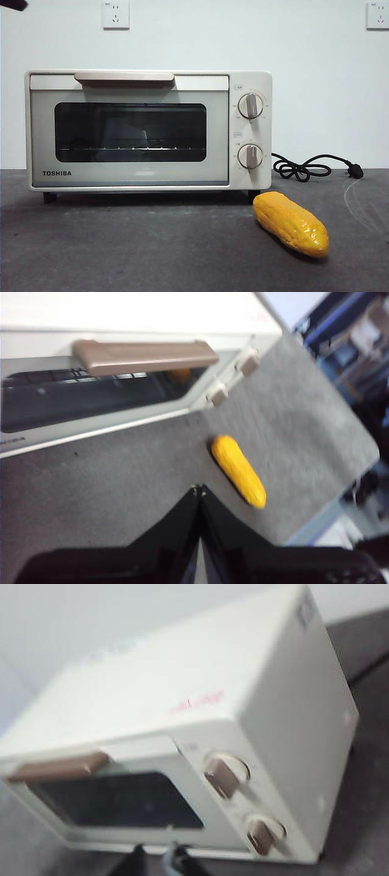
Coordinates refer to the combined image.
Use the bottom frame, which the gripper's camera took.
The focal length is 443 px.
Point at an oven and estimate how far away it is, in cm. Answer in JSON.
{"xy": [182, 731], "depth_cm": 33.9}
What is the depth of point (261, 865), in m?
0.46
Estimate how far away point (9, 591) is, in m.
1.01
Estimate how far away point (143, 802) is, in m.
0.45
